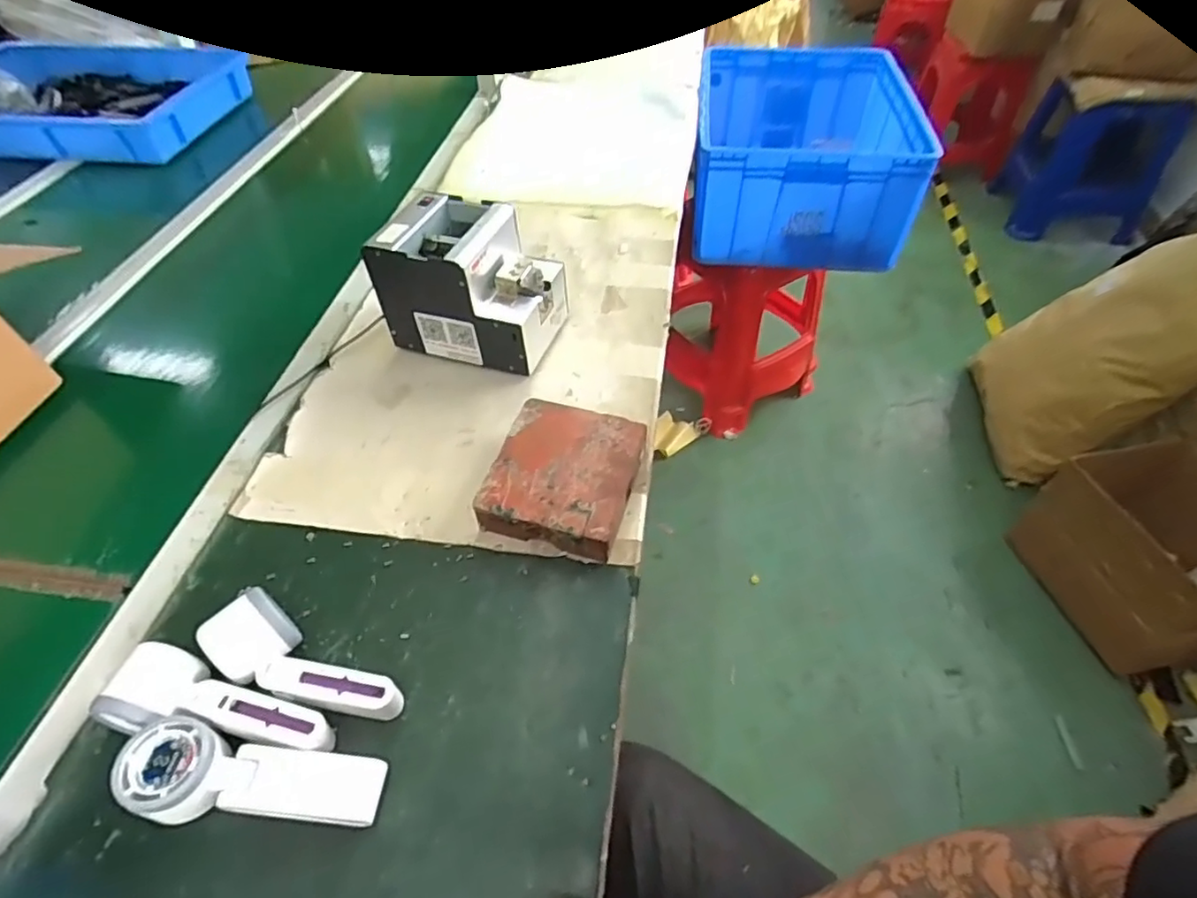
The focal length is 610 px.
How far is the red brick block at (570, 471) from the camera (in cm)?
60.0
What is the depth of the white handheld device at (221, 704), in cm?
45.3
